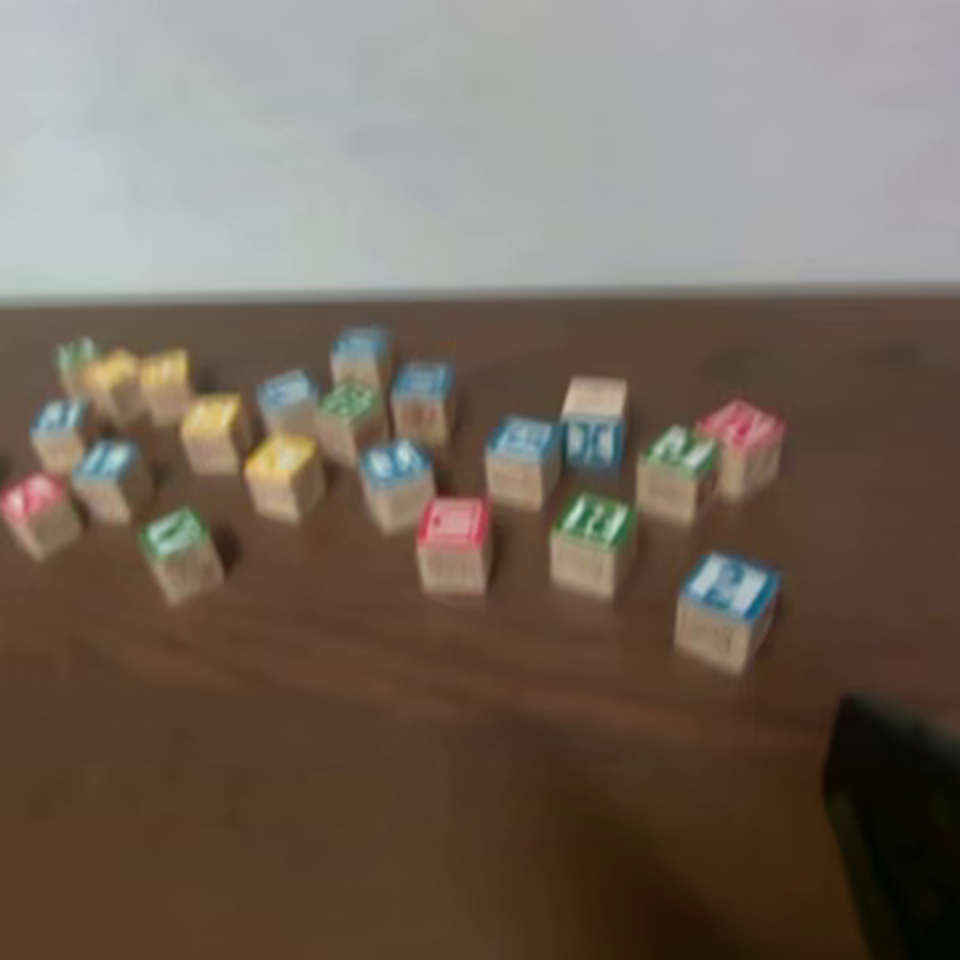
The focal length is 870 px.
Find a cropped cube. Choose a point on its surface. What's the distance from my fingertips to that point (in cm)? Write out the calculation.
Where the fingertips would meet: pixel (360, 793), depth ≈ 9.5 cm
Cropped cube: pixel (521, 454), depth ≈ 42.4 cm
Forward = object depth - fingertip depth = 42.4 - 9.5 = 32.9 cm
Right of the fingertips ≈ 7.8 cm
Down from the fingertips ≈ -4.5 cm
Straight-line distance = √(forward² + right² + down²) = √(32.9² + 7.8² + (-4.5)²) = 34.1 cm
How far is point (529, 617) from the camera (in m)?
0.386
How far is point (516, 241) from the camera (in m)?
0.589
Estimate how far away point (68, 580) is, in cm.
45.9
